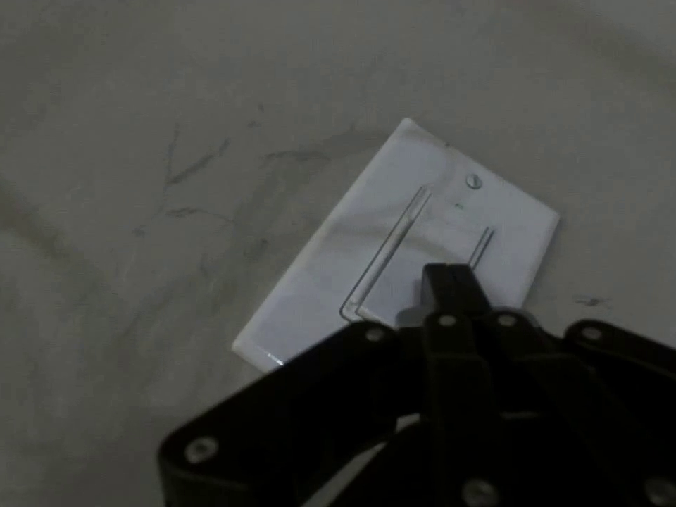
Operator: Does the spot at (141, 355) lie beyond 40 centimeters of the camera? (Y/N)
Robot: N
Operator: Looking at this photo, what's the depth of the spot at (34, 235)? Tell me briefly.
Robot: The range from the camera to the spot at (34, 235) is 17.4 centimeters.
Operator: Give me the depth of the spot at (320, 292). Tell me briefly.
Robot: From the lens, the spot at (320, 292) is about 18.1 centimeters away.
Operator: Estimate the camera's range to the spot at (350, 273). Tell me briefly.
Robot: The spot at (350, 273) is at a depth of 18.6 centimeters.
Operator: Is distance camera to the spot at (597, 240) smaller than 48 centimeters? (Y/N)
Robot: Y
